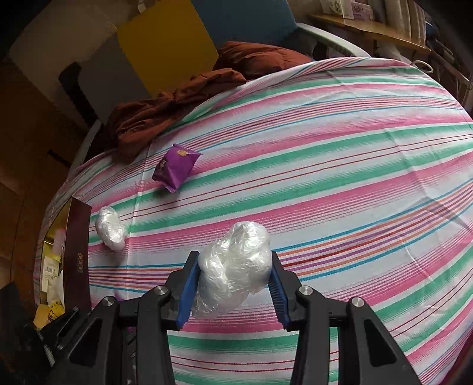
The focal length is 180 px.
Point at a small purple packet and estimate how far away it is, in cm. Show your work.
Location: (173, 169)
Endpoints: (162, 183), (188, 149)
Apparent size = √((188 − 162)² + (183 − 149)²) = 43 px
True size ≈ 5.2 cm
Depth = focal length × true size / apparent size = 180 × 5.2 / 43 = 21.8 cm
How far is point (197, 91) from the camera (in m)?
0.258
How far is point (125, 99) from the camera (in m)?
0.699
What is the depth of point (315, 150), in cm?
18.2
